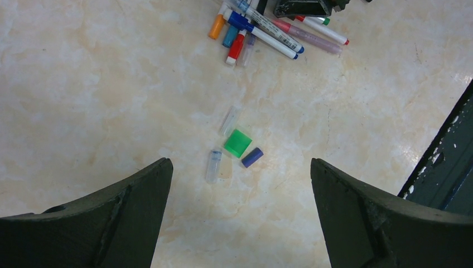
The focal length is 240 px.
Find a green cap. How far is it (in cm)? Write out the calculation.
Pixel: (239, 142)
Endpoints: (231, 152), (244, 134)
Apparent size = √((244 - 231)² + (152 - 134)²) = 22 px
Actual size ≈ 2.9 cm
Distance from the camera = focal length · actual size / apparent size = 240 · 2.9 / 22 = 31.6 cm
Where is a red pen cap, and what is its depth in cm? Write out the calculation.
Pixel: (283, 25)
Endpoints: (273, 20), (289, 28)
Apparent size = √((289 - 273)² + (28 - 20)²) = 18 px
Actual size ≈ 2.4 cm
Distance from the camera = focal length · actual size / apparent size = 240 · 2.4 / 18 = 32.0 cm
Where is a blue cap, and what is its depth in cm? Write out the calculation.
Pixel: (255, 154)
Endpoints: (243, 164), (261, 150)
Apparent size = √((261 - 243)² + (164 - 150)²) = 23 px
Actual size ≈ 3.1 cm
Distance from the camera = focal length · actual size / apparent size = 240 · 3.1 / 23 = 32.3 cm
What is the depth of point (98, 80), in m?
0.306
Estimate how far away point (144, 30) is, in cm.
31.0
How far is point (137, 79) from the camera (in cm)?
31.2
